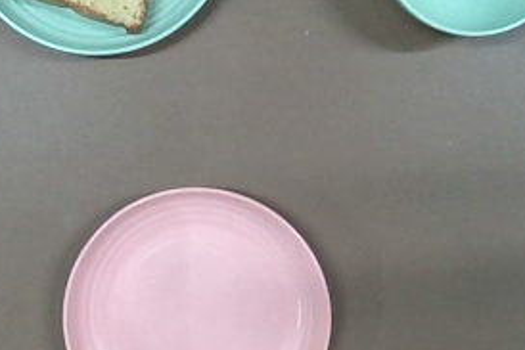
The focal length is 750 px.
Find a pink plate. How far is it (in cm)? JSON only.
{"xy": [200, 318], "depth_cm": 56.9}
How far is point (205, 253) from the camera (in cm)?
56.4
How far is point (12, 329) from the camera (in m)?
0.573
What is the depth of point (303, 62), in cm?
55.0
